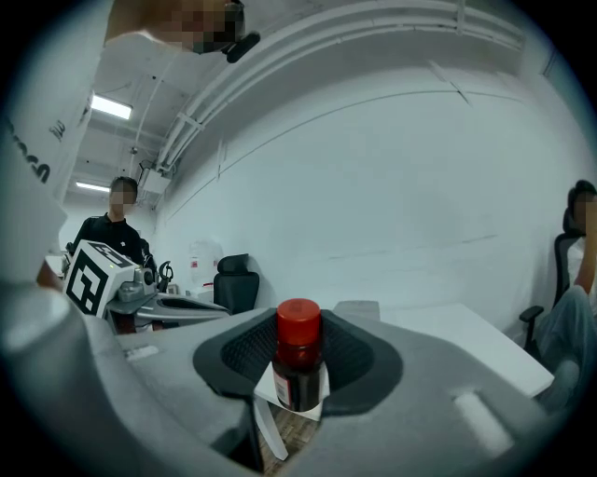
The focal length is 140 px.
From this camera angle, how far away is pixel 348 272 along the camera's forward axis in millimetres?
750

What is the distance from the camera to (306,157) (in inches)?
36.22

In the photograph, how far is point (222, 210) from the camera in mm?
1361

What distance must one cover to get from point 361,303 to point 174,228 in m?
3.18

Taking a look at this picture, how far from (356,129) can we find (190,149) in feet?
10.17

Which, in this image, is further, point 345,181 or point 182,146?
point 182,146

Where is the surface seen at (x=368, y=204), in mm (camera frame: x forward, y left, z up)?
(715, -388, 189)

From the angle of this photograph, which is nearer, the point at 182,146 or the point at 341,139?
the point at 341,139

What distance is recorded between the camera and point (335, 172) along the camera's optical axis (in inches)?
32.11

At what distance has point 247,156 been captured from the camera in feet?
4.05

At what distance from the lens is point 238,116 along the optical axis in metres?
1.45

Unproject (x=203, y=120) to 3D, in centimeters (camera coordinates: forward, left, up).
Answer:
(118.9, 113.0, 141.6)

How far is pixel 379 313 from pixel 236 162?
5.584 ft

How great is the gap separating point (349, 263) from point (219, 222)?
131.7cm

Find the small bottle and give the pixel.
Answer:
(299,367)

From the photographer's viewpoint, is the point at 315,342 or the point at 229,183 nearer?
the point at 315,342

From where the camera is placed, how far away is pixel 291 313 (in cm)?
9.8

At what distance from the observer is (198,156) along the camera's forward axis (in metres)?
1.90
